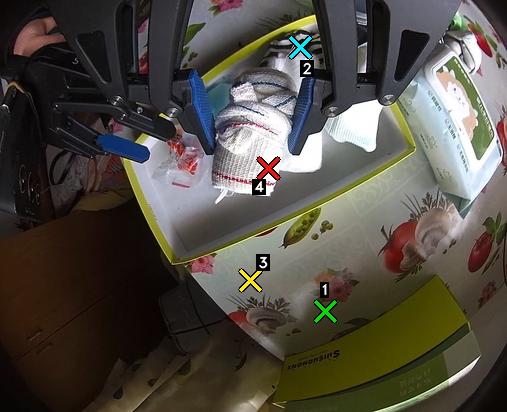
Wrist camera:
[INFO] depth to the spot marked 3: 0.228 metres
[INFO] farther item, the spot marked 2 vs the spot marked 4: the spot marked 2
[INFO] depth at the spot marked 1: 0.210 metres
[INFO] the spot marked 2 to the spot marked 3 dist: 0.259 metres
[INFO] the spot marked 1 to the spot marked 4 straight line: 0.211 metres
